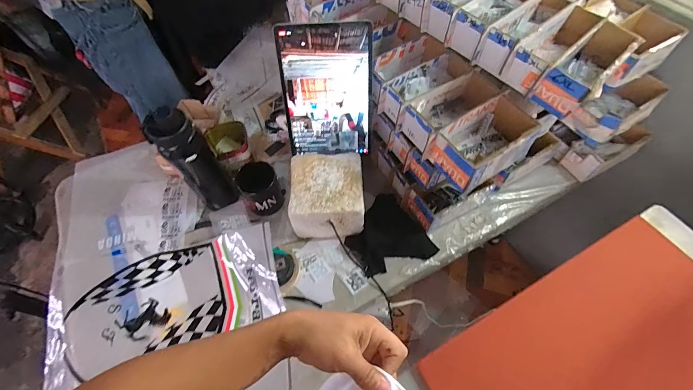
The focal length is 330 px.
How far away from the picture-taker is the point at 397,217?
712 millimetres

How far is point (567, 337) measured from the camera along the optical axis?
45.7 centimetres

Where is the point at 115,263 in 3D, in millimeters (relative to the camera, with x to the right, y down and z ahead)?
(-466, 139, 672)

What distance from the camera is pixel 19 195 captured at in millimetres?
1627

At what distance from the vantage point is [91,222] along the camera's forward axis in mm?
714

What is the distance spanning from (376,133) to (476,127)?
21.3cm

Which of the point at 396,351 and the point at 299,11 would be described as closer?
the point at 396,351

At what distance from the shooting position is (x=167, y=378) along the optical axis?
0.299 meters

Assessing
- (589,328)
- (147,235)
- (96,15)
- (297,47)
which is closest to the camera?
(589,328)

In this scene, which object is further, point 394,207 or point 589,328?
point 394,207

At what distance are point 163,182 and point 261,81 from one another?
0.418m

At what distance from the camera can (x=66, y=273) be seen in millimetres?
665

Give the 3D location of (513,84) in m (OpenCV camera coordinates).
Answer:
(0.286, -0.189, 0.569)

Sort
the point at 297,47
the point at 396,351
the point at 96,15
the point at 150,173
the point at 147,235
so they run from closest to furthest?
the point at 396,351 → the point at 297,47 → the point at 147,235 → the point at 150,173 → the point at 96,15

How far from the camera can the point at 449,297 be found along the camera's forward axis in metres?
1.342

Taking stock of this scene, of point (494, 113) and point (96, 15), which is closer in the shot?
point (494, 113)

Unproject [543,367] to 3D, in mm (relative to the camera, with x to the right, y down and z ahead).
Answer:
(271, 237, 458)

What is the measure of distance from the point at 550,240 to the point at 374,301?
3.001 feet

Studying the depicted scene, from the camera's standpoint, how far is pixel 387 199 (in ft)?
2.385

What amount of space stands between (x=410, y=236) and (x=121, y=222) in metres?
0.629

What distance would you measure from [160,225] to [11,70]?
85.79 inches

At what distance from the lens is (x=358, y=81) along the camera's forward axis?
595mm

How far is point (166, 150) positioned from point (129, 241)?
270mm
